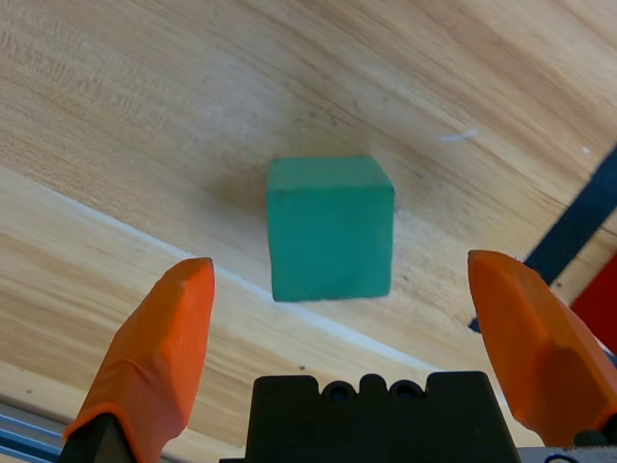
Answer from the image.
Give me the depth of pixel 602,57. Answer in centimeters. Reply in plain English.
Along the camera's viewing axis, pixel 602,57 is 16.5 centimeters out.
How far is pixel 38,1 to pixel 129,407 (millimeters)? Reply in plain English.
Going straight from pixel 38,1 to pixel 129,407 covers 140 millimeters.
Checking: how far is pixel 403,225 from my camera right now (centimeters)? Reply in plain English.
Measured from the camera, pixel 403,225 is 18.8 centimeters away.
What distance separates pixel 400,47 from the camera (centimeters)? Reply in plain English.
The estimated depth of pixel 400,47 from the camera is 16.1 centimeters.
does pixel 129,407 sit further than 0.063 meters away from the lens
Yes.
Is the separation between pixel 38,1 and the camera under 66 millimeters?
No.
